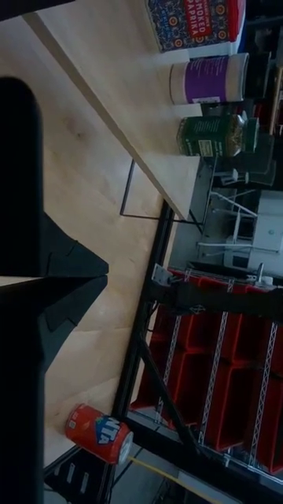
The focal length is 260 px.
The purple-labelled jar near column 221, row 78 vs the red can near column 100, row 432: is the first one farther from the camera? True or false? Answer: False
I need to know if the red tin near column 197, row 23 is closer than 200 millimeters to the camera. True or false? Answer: False
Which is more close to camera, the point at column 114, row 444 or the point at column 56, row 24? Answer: The point at column 56, row 24
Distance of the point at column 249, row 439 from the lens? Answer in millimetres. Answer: 1680 millimeters
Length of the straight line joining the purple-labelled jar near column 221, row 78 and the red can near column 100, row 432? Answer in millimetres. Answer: 603 millimeters
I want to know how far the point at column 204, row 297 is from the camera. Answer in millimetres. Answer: 641 millimeters
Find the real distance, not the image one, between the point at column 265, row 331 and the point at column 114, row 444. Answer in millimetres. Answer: 1763 millimeters
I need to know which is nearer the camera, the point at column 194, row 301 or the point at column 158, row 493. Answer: The point at column 194, row 301
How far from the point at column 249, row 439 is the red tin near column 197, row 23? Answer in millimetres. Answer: 2160 millimeters
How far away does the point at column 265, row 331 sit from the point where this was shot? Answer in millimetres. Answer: 1899 millimeters
